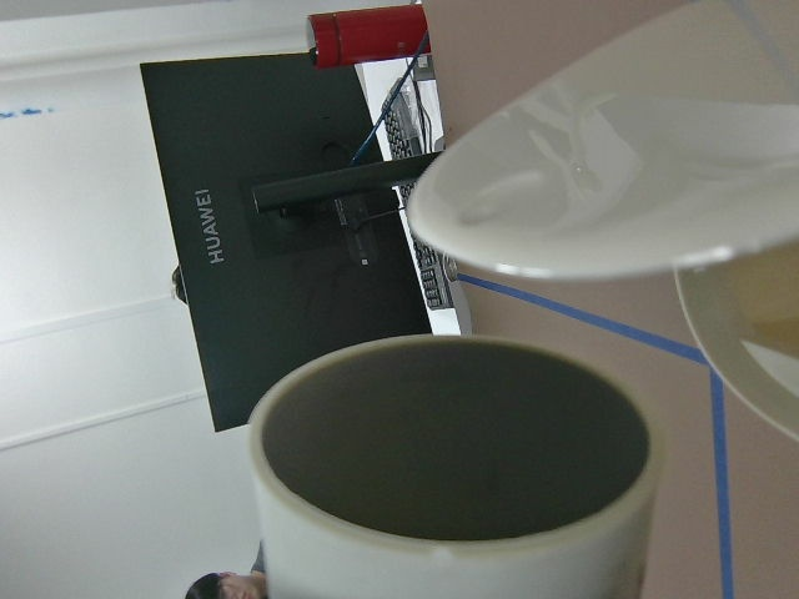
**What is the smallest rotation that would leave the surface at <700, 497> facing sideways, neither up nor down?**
~90°

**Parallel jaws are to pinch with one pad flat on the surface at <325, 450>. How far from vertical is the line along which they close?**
~58°

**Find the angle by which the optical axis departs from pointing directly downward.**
~75°

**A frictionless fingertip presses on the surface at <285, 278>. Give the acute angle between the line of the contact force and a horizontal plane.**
~3°

